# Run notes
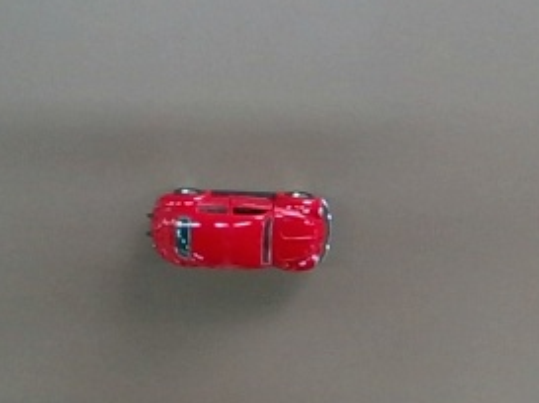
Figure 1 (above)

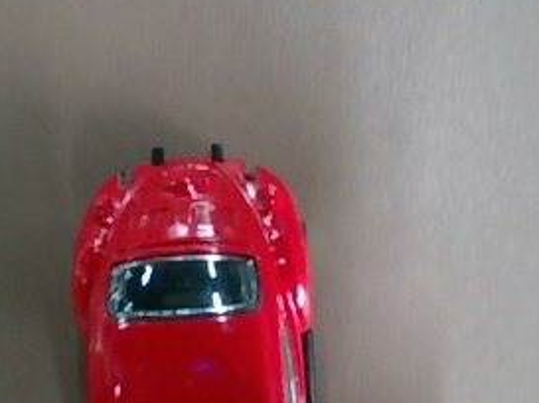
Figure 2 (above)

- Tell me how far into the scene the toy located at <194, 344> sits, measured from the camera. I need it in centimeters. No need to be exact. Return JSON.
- {"answer_cm": 13}
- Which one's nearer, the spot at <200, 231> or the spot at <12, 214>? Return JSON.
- {"answer": "spot at <200, 231>"}
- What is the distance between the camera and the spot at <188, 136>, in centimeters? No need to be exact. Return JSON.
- {"answer_cm": 15}
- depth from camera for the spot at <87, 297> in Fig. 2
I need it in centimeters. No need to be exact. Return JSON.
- {"answer_cm": 13}
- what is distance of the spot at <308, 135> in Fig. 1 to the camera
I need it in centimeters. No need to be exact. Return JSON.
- {"answer_cm": 49}
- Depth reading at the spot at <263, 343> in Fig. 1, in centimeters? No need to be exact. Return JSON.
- {"answer_cm": 52}
